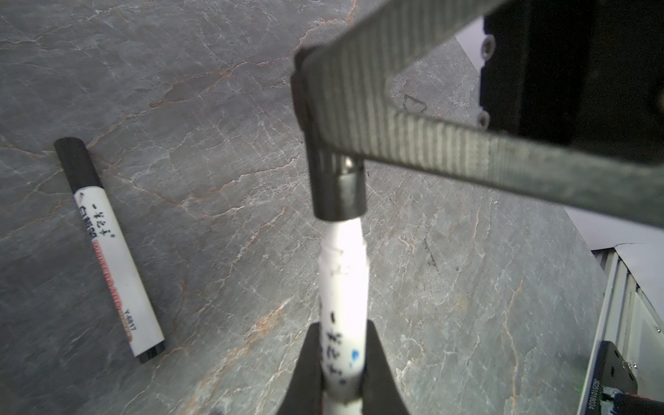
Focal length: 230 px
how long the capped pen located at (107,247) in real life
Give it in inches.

5.4

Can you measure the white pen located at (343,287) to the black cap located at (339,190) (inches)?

0.9

